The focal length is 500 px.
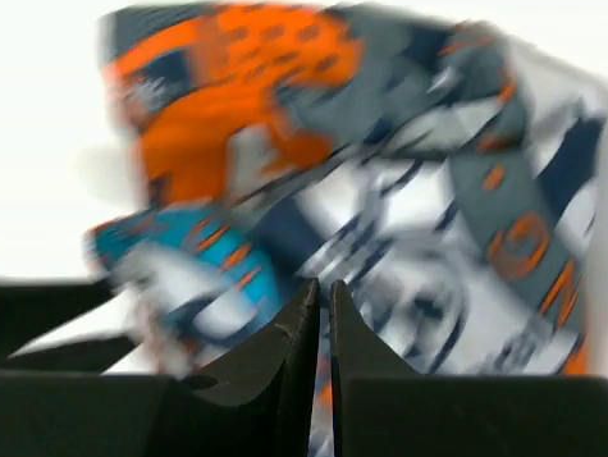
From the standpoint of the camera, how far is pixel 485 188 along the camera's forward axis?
17.3cm

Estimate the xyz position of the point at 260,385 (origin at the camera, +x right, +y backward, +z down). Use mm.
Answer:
(-6, -76, 24)

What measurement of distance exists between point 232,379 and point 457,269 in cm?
11.8

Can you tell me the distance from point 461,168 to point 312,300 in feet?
0.267

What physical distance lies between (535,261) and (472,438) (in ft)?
0.520

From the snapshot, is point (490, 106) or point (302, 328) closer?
point (302, 328)

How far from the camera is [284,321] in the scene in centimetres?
11.0

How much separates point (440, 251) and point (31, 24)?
0.299m

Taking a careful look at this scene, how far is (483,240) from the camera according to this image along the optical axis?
17.3 centimetres

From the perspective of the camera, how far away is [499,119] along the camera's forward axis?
174mm

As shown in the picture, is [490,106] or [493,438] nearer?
[493,438]

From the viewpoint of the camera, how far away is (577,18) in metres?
0.184

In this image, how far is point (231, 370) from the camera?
0.084 m

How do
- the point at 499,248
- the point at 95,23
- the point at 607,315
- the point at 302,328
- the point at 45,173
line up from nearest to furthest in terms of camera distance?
1. the point at 302,328
2. the point at 499,248
3. the point at 607,315
4. the point at 95,23
5. the point at 45,173

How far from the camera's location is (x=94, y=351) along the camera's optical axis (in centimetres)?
22.4

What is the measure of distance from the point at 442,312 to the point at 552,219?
0.170ft

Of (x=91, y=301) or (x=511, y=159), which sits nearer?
(x=511, y=159)

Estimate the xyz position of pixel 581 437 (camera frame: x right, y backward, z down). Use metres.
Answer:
(0.018, -0.031, 0.013)

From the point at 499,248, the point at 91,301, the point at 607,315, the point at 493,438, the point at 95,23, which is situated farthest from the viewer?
the point at 95,23

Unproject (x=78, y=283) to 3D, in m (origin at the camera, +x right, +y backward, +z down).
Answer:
(-0.103, -0.239, 0.025)

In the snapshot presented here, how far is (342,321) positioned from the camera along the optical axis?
0.109 metres

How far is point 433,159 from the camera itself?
182mm

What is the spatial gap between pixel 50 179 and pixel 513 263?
32.1 cm
